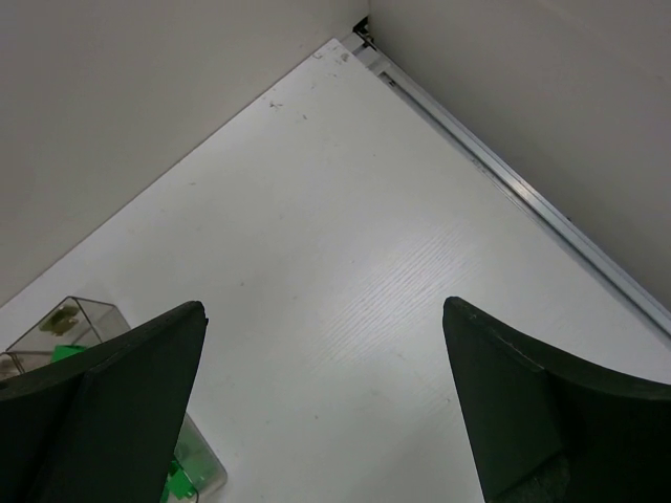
1. Identify whichever of the surface at 209,165 and the surface at 427,406 lies farther from the camera.
surface at 209,165
2. Between the surface at 653,419 and the surface at 382,252, which is at greater depth?
surface at 382,252
3. Tell which is farther away: the surface at 213,141 or the surface at 585,156.
surface at 213,141
4. Now find how far the surface at 427,406 is from the surface at 174,191. In inches, please. Number only.
14.1
5. Give me the depth of the surface at 174,191. In inches, please. Number only.
18.8
